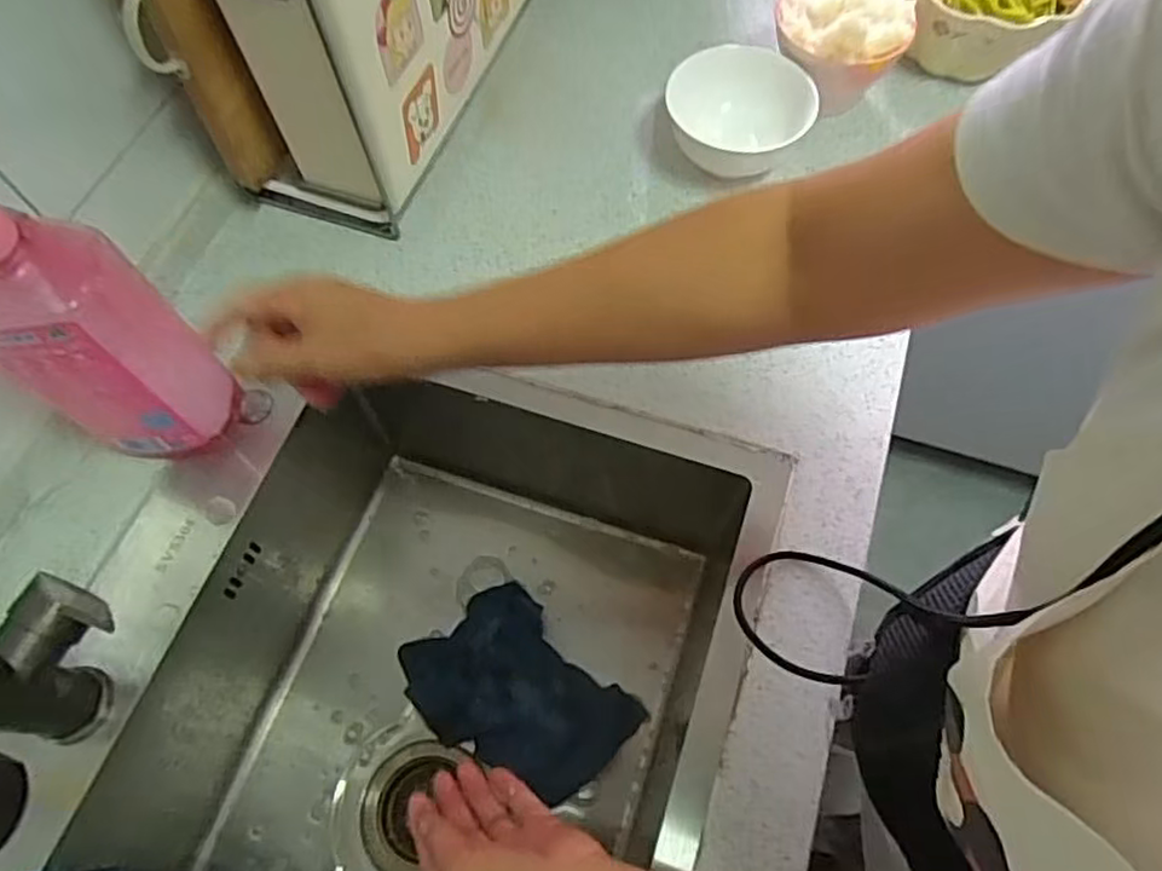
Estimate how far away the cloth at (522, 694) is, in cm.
67.1
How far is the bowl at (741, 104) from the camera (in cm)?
67.0
